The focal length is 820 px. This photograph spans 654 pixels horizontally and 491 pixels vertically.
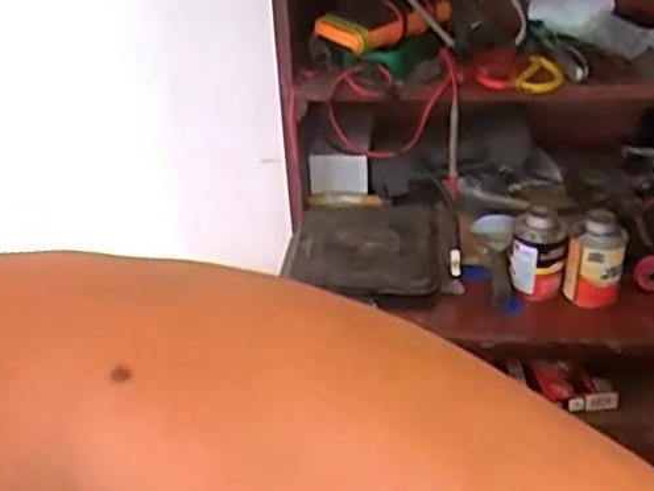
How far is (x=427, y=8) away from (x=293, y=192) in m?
0.311

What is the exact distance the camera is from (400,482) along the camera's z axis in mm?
190

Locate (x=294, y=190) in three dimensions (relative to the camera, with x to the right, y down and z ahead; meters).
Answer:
(-0.046, -0.078, 1.162)

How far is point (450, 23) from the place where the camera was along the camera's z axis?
3.653ft

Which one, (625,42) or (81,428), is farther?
(625,42)

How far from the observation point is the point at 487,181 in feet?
3.810

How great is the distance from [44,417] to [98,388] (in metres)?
0.012

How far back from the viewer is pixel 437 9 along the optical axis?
3.609ft

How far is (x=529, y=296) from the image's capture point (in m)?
1.004

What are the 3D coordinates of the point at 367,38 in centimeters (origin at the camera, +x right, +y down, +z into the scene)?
(5.0, -25.8, 102.2)

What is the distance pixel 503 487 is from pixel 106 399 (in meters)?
0.096

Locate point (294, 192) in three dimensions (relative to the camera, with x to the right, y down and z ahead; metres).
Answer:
(-0.046, -0.076, 1.163)

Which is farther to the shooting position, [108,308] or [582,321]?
[582,321]

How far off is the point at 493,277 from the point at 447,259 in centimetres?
6.2

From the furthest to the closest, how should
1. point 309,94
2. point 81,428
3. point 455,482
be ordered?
1. point 309,94
2. point 455,482
3. point 81,428

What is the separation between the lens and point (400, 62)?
104.7 centimetres

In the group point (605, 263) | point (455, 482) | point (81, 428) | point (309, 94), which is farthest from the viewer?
point (309, 94)

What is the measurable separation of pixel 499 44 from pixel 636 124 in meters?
0.254

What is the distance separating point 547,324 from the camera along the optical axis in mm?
994

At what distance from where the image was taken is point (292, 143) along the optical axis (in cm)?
111.8

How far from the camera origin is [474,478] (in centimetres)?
19.6

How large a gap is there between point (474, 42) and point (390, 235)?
0.995ft

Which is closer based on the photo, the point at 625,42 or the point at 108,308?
the point at 108,308
